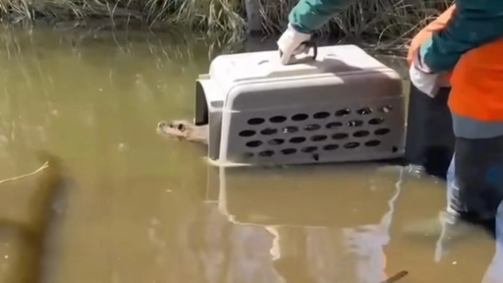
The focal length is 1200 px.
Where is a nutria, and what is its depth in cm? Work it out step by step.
Pixel: (184, 131)
Edges: (157, 126), (207, 135)
Apparent span = sqrt((207 - 157)**2 + (135 - 126)**2) = 51 px
Real span ~ 16.7 cm
Distance = focal length * real span / apparent span = 1200 * 16.7 / 51 = 392.9 cm
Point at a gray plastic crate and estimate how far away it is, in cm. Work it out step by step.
Pixel: (301, 108)
Edges: (196, 108), (403, 108)
Apparent span = 403 - 196 = 207 px
Real span ~ 62.7 cm
Distance = focal length * real span / apparent span = 1200 * 62.7 / 207 = 363.5 cm
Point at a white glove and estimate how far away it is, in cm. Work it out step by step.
Pixel: (424, 78)
Edges: (413, 62), (435, 95)
Apparent span = sqrt((435 - 413)**2 + (95 - 62)**2) = 40 px
Real span ~ 11.8 cm
Distance = focal length * real span / apparent span = 1200 * 11.8 / 40 = 354.0 cm
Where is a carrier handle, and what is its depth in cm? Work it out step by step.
Pixel: (307, 46)
Edges: (279, 51), (317, 48)
Apparent span = sqrt((317 - 279)**2 + (51 - 48)**2) = 38 px
Real span ~ 12.0 cm
Distance = focal length * real span / apparent span = 1200 * 12.0 / 38 = 378.9 cm
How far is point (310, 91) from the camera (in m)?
3.578
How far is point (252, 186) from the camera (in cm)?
353.8
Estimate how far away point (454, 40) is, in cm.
325.8
